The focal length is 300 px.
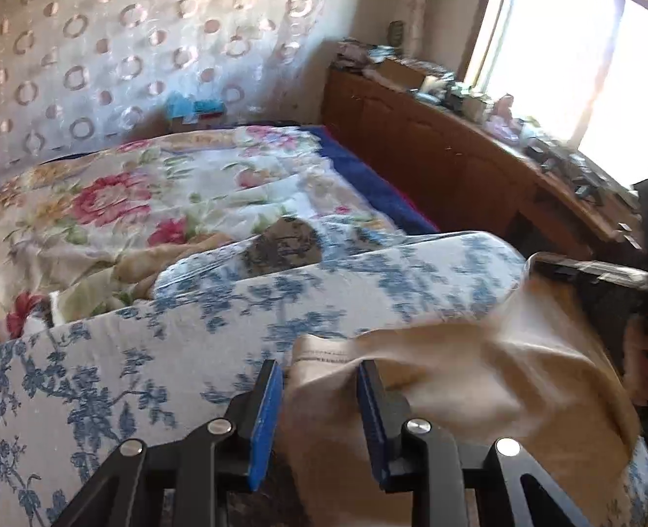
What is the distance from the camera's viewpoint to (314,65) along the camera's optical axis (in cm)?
169.9

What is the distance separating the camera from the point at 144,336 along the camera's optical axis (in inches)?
6.02

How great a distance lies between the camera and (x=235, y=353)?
16.0 cm

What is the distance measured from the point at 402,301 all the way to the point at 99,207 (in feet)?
2.684

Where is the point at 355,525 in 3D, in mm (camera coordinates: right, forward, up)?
(14, 92, -111)

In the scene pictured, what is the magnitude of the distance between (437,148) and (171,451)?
1499 mm

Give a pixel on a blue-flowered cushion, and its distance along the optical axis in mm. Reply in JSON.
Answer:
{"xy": [138, 359], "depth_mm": 141}

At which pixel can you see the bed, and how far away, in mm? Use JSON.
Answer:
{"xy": [138, 197], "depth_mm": 707}

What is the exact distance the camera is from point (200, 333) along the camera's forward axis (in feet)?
0.537

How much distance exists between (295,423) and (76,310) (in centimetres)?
51.1

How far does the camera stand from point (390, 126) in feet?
4.957

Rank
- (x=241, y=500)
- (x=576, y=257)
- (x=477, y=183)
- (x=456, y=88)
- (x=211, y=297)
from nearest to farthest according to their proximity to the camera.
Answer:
(x=241, y=500) < (x=211, y=297) < (x=576, y=257) < (x=477, y=183) < (x=456, y=88)

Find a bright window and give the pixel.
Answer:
(588, 64)

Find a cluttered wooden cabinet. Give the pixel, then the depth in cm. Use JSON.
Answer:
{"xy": [451, 163], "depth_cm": 125.6}

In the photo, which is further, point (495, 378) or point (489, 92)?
point (489, 92)

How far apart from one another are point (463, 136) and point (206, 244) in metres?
1.174

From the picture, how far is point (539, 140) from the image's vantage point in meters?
1.085

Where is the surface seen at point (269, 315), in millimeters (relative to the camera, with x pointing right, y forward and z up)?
(-34, 184, -32)

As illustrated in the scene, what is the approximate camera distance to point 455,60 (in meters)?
1.406

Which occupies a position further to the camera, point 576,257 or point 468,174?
point 468,174

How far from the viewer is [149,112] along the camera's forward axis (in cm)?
136.5
